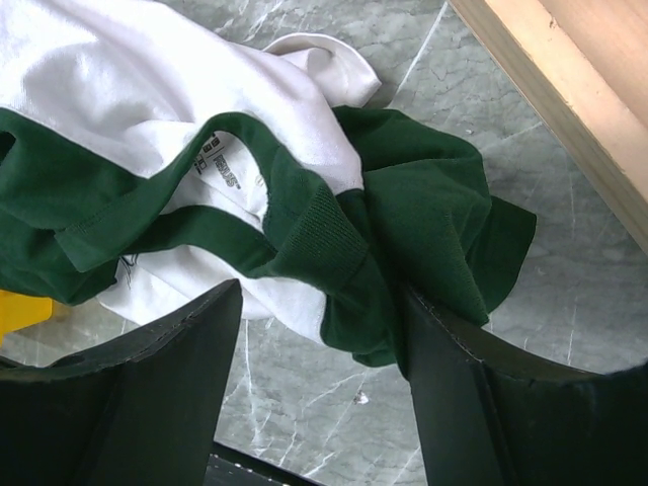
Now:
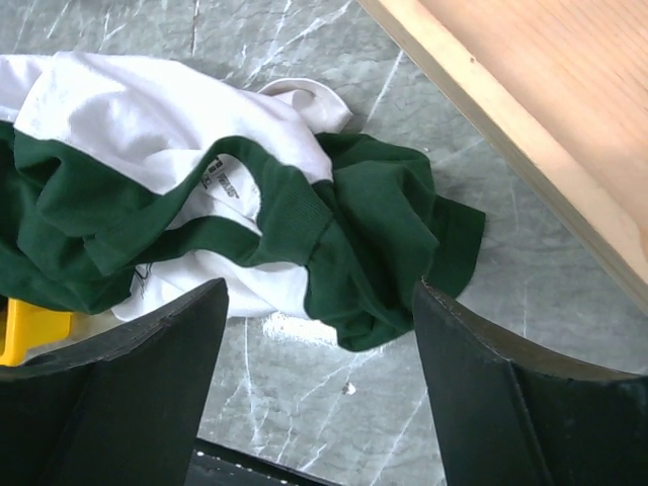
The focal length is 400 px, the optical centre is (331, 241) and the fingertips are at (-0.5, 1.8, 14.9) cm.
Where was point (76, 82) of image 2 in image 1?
[33, 28]
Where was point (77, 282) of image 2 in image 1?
[51, 273]
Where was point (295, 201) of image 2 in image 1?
[319, 231]
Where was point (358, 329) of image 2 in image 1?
[379, 346]
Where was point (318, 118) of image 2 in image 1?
[337, 86]
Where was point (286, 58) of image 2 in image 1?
[298, 4]
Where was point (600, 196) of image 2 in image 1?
out of view
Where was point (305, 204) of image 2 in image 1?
[333, 234]
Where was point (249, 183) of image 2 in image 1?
[253, 173]
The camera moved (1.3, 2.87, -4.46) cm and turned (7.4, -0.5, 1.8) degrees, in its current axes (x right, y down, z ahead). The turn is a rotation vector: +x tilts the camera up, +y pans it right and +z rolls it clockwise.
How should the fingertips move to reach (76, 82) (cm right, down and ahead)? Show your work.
Match in image 1: (33, 28)
Lens distortion: small
With the camera's turn undone = (33, 28) rotated by (-7.4, 0.5, -1.8) degrees = (49, 100)
Disparity in x = 49 - 76 = -27 px
Pixels from centre = 49 - 331 = -282 px
Depth = (focal length * move right - pixels from centre * move ahead) / disparity = (400 * 1.3 - (-282) * (-4.46)) / (-27) = (520 - 1257.72) / (-27) = -737.72 / (-27) = 27.3 cm
Right of the camera: about -17.7 cm
Down from the camera: about -11.0 cm
From the fingertips = (right, down, depth) - fingertips = (-17.7, -11.0, 27.3) - (-0.5, 1.8, 14.9) = (-17.2, -12.8, 12.4) cm
Between the fingers? no
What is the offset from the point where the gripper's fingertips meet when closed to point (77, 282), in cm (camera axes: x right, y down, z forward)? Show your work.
Match in image 1: (51, 273)
Lens distortion: small
With the camera's turn undone = (51, 273) rotated by (-7.4, 0.5, -1.8) degrees = (53, 334)
Disparity in y = 334 - 282 = 52 px
Pixels from centre = 334 - 241 = 93 px
Depth = (focal length * move down - pixels from centre * move ahead) / disparity = (400 * 2.87 - 93 * (-4.46)) / 52 = (1148 - (-414.78)) / 52 = 1562.78 / 52 = 30.1 cm
Right of the camera: about -19.4 cm
Down from the camera: about 3.2 cm
From the fingertips = (right, down, depth) - fingertips = (-19.4, 3.2, 30.1) - (-0.5, 1.8, 14.9) = (-18.9, 1.4, 15.2) cm
Between the fingers? no
